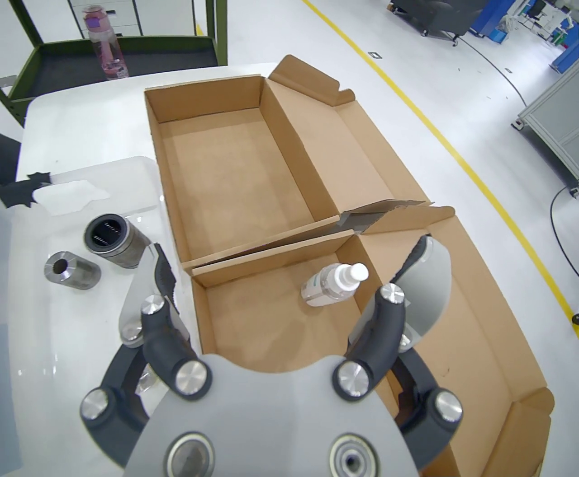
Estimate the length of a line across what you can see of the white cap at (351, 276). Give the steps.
True size ≈ 2.7 cm
Edges: (339, 278), (368, 274)
Size in the image = √((368 - 339)² + (278 - 274)²) = 29 px
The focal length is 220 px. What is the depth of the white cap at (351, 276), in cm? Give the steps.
Distance from the camera = focal length × true size / size in the image = 220 × 2.7 / 29 = 20.5 cm
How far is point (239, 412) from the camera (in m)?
0.051
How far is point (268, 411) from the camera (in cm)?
5.1
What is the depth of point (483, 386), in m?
0.273
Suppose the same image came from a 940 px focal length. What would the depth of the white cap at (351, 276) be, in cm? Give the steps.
Distance from the camera = focal length × true size / size in the image = 940 × 2.7 / 29 = 87.5 cm
